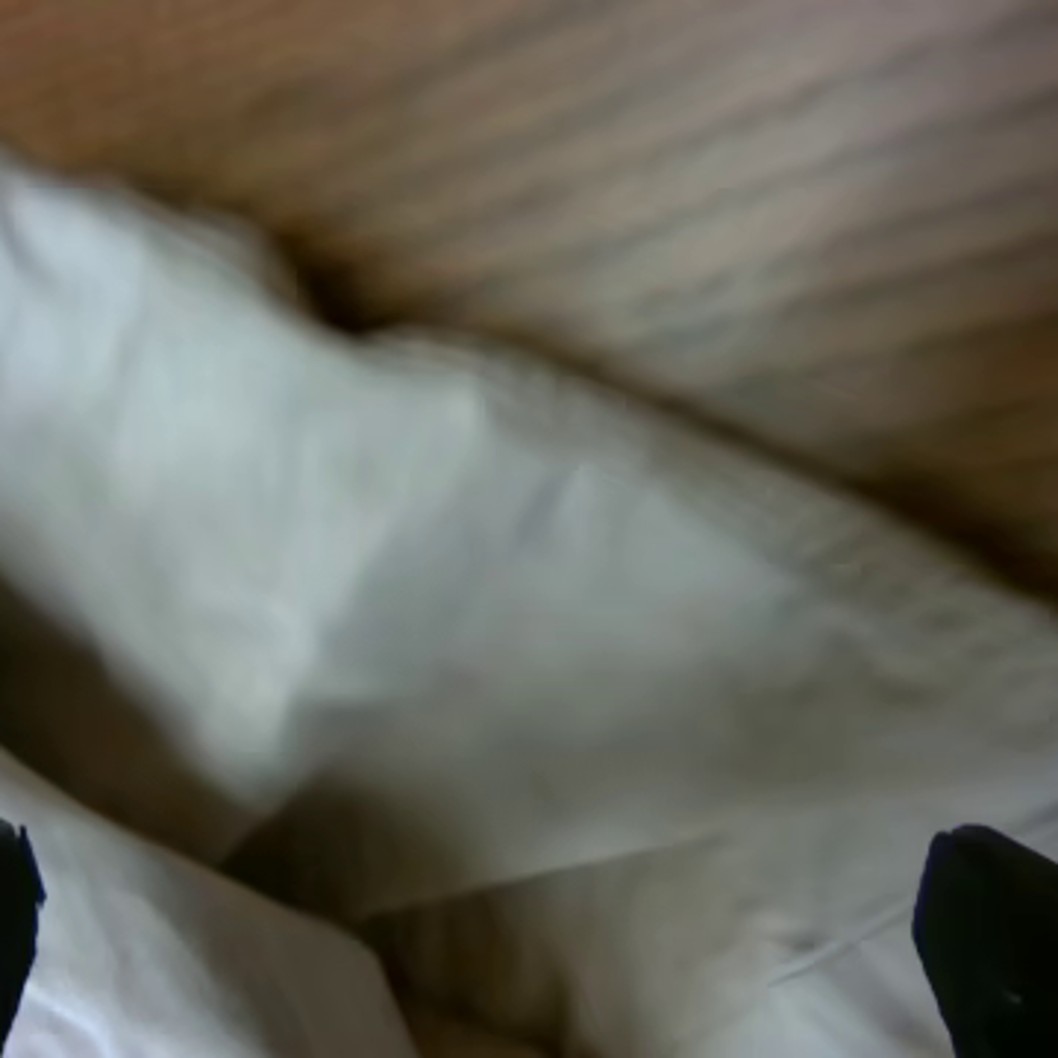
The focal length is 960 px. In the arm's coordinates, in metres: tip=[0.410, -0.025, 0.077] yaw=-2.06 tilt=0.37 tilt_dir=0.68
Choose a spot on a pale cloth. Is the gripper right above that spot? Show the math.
Pale cloth: pixel (559, 692)
Spot straight below the gripper: (638, 599)
Gap right in the picture ~ -0.014 m
Gap up in the picture ~ -0.022 m
Picture right, in the arm's axes = (cos(yaw), sin(yaw)) = (cos(-2.06), sin(-2.06)) = (-0.470, -0.883)
Picture up, in the arm's axes = (-sin(yaw), cos(yaw)) = (0.883, -0.470)
Move = gap right * picture right + gap up * picture up = -0.014 * (-0.470, -0.883) + (-0.022) * (0.883, -0.470) = (-0.013, 0.023) m
Goal = tip + move = (0.410, -0.025) + (-0.013, 0.023) = (0.397, -0.002) m
Length of the move = sqrt((-0.013)**2 + 0.023**2) = 0.026 m
Lined up (within 0.02 m)? 0.026 >= 0.02, so no
